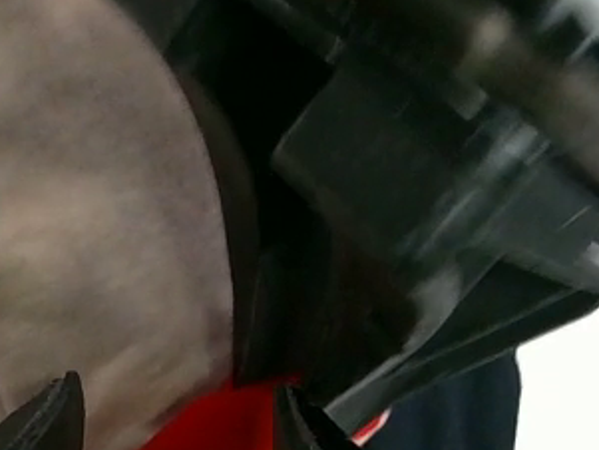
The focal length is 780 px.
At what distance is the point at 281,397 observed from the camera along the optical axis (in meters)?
0.13

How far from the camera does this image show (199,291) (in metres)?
0.19

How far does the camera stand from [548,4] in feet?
0.24

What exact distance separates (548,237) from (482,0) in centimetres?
3.1

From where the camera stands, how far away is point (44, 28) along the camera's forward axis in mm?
168

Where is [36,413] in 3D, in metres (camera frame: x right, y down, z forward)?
(-0.041, 0.029, 0.115)

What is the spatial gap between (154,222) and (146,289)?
0.02 metres

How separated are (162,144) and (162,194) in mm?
12

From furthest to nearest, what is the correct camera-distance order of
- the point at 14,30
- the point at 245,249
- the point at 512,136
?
1. the point at 14,30
2. the point at 245,249
3. the point at 512,136

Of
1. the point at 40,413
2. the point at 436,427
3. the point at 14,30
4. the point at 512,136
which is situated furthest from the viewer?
the point at 436,427

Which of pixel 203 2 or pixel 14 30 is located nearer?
pixel 203 2

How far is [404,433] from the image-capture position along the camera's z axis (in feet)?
0.77

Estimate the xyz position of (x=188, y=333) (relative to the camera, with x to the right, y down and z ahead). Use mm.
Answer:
(-27, 26, 186)

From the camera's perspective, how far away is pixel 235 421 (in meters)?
0.16

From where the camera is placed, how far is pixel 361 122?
0.257ft

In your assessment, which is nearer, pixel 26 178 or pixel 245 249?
pixel 245 249

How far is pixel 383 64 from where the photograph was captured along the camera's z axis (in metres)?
0.08

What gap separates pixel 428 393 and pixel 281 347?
0.331ft

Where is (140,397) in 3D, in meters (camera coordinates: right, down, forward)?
(-0.036, 0.039, 0.173)

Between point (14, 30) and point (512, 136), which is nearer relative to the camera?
point (512, 136)

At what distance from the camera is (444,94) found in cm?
7.6

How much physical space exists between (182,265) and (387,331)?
8.5 cm
